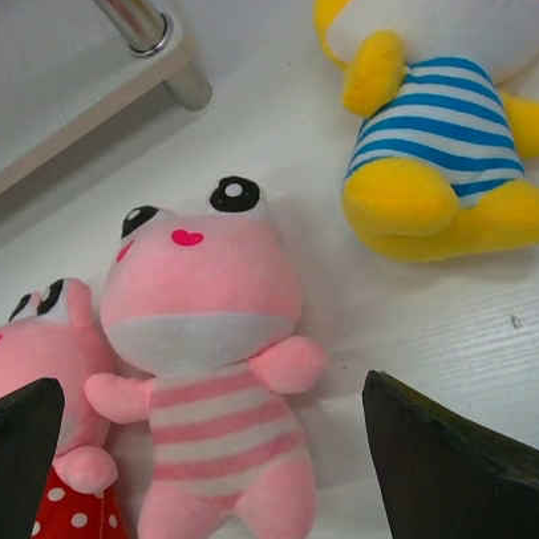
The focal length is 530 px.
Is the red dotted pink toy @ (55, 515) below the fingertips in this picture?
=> yes
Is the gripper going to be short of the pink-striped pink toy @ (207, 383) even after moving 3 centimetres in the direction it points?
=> yes
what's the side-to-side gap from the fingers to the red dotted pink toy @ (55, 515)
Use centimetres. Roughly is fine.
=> 9 left
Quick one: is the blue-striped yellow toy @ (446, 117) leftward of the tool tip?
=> no
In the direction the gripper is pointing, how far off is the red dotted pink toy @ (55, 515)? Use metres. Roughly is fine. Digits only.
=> 0.02
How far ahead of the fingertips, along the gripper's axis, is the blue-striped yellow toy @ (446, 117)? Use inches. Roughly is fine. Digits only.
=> 5
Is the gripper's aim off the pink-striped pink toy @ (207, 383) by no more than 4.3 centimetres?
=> no
